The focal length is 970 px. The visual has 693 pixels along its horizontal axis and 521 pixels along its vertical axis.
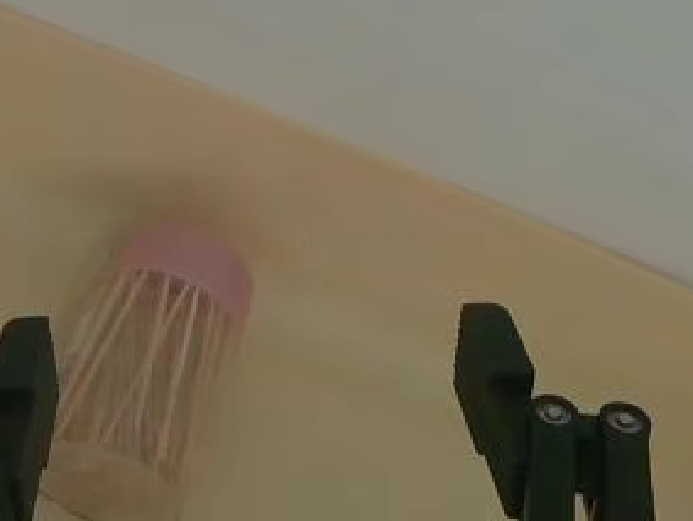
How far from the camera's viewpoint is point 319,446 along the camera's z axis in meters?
0.327

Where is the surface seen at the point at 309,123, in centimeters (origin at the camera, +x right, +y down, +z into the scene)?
(-1.2, -4.2, 29.6)

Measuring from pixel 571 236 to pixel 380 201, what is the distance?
60 mm

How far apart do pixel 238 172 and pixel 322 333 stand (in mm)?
70

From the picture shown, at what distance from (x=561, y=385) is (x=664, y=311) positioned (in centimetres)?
4.9

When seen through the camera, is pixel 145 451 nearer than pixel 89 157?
Yes

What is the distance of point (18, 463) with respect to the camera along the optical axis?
14.5 centimetres

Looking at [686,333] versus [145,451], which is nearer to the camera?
[145,451]

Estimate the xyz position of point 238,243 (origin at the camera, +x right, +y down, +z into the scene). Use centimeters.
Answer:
(-3.7, -0.6, 32.8)

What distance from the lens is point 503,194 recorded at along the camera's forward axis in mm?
306

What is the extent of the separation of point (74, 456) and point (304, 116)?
0.392ft

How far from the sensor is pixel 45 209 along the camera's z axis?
12.54 inches

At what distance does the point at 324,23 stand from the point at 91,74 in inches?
2.83

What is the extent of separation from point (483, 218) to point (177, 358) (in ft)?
0.342

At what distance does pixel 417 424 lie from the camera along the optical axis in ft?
1.124

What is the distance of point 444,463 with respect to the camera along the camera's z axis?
33.9 centimetres

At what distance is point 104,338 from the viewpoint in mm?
277

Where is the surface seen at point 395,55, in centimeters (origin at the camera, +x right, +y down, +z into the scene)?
(1.4, -5.9, 27.3)

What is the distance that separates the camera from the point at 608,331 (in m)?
0.337

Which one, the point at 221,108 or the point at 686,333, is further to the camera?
the point at 686,333

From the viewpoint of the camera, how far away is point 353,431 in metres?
0.334
